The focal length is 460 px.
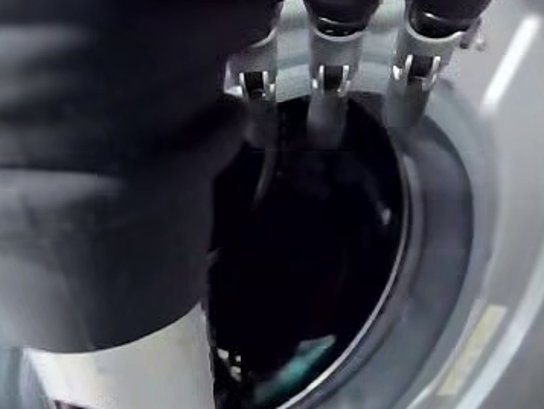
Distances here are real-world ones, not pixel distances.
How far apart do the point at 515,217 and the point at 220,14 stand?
410 millimetres

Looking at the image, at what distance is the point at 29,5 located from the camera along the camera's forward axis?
1.63 inches

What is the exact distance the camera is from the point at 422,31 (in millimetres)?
109

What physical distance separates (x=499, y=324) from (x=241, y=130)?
45.9 cm

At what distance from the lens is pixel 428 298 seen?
39.5 centimetres

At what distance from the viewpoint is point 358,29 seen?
0.405 feet

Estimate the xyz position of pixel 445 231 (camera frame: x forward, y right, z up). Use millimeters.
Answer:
(372, 142, -22)

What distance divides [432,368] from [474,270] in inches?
3.93

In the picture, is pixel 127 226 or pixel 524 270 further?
pixel 524 270

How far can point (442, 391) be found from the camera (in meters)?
0.428

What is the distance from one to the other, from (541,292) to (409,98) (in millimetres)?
407

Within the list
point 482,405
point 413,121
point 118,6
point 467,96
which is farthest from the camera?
point 482,405

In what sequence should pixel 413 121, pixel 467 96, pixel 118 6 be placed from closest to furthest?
pixel 118 6, pixel 413 121, pixel 467 96

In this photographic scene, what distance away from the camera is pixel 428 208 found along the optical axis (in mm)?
357

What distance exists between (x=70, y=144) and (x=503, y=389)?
55.7 centimetres

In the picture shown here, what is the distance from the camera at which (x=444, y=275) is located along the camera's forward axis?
15.35 inches

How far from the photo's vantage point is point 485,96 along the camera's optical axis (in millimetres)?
331

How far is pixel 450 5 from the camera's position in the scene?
8.3 centimetres

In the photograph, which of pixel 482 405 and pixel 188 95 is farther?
pixel 482 405

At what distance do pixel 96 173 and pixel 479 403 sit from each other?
20.71 inches

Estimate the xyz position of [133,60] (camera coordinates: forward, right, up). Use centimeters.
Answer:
(4.7, -1.4, 1.4)

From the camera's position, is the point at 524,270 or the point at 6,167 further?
the point at 524,270

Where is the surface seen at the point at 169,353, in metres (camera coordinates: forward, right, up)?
(0.060, -0.013, -0.020)
